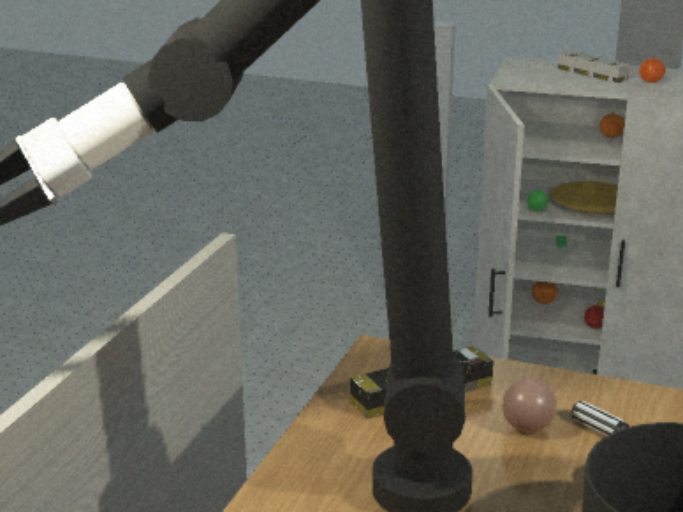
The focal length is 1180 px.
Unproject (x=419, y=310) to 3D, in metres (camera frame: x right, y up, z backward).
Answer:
(0.077, -0.054, -1.159)

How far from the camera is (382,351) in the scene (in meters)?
1.58

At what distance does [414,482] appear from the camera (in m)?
1.24

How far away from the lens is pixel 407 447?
120.8 cm

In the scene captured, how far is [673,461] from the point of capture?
121.1cm

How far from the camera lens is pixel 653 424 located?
3.917ft

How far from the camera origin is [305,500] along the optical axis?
4.167 feet

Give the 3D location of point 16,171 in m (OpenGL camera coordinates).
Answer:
(-0.328, 0.085, -1.215)

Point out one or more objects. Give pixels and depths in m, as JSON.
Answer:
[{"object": "ball", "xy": [528, 405], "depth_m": 1.358}, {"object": "screwdriver", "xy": [597, 417], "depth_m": 1.385}]

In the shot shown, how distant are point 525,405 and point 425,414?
21.3 centimetres

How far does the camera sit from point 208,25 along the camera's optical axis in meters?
1.15

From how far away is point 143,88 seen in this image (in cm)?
117.6
